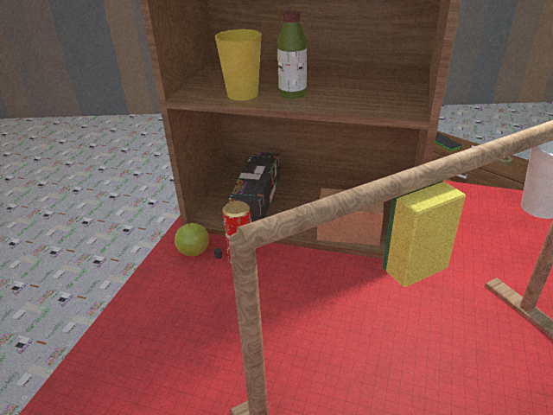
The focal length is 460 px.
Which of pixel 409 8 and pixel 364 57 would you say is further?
pixel 364 57

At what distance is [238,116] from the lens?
1.17 meters

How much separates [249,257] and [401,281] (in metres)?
0.20

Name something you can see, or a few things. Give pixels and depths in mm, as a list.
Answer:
- bottle (292,57): 837 mm
- cup (240,61): 833 mm
- box (257,183): 1070 mm
- sponge (422,232): 491 mm

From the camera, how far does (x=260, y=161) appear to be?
1.16 meters

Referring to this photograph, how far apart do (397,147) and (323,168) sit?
19.3 cm

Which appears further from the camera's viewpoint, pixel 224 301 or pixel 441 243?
pixel 224 301

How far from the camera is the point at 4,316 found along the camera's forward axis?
2.07 metres

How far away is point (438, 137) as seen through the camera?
2168 millimetres

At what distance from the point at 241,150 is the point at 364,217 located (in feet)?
1.37

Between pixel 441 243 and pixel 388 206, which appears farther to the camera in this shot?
pixel 388 206

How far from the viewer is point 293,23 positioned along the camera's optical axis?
817 mm

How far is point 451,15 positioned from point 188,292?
663 mm

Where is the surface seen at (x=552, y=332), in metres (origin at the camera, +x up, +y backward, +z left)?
(-0.213, -0.793, -0.471)

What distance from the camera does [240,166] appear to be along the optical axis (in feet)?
4.10

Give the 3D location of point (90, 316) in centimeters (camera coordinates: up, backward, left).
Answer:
(-48.2, -205.2, 82.2)

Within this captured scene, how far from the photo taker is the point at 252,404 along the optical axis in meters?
0.56

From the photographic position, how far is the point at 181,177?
39.40 inches
